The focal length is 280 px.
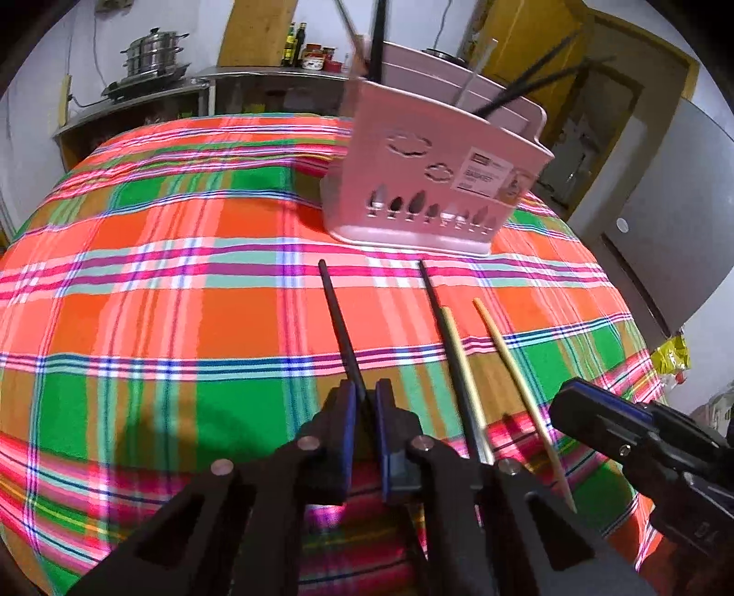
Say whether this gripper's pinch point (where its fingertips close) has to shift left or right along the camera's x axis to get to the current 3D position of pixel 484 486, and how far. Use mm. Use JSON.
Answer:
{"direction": "right", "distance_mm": 35}

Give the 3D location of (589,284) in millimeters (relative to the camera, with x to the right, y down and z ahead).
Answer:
(265, -35, 250)

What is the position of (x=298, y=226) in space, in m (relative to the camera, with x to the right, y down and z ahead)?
(-0.044, -0.060, 0.183)

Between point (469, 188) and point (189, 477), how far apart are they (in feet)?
0.736

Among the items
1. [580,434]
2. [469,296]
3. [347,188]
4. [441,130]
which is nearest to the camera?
[580,434]

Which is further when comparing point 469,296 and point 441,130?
point 469,296

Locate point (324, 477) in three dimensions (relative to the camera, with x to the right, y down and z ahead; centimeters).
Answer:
(-1.1, 4.6, 7.0)

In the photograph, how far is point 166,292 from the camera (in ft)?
0.420

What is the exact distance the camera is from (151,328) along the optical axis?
115 millimetres

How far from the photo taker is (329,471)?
0.071 m

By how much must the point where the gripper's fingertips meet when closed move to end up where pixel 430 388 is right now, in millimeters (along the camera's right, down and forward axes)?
(35, 3, 7)

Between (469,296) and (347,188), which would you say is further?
(469,296)

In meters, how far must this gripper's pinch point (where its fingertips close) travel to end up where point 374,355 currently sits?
0.019

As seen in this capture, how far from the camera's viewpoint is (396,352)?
0.477ft

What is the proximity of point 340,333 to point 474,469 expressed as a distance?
0.094 metres

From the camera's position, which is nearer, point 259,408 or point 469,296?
point 259,408

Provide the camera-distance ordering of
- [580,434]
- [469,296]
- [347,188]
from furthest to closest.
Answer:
[469,296]
[347,188]
[580,434]

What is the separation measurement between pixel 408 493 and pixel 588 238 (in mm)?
3089

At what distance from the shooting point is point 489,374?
150mm

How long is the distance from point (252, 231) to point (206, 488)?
0.154 metres

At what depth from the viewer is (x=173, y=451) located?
8.9cm

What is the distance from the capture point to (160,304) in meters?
0.123

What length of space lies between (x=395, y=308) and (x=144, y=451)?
0.497ft

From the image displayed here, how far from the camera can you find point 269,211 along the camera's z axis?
0.602ft

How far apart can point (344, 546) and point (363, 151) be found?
194mm

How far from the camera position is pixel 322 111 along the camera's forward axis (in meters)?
1.160

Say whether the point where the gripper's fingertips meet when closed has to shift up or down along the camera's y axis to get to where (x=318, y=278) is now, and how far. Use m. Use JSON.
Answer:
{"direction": "up", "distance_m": 0.056}
